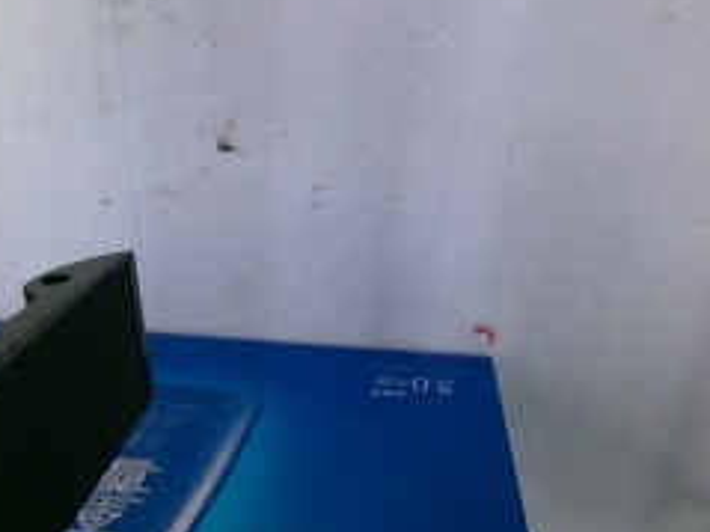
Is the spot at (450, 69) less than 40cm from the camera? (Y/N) Y.
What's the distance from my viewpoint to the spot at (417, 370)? Around 27.9cm.
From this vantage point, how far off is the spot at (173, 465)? About 21.6cm from the camera.
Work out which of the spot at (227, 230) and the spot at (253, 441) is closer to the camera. Pretty sure it's the spot at (253, 441).
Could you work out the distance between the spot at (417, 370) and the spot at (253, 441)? My estimate is 8.1cm.
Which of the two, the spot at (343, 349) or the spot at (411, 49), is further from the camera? The farther one is the spot at (343, 349).
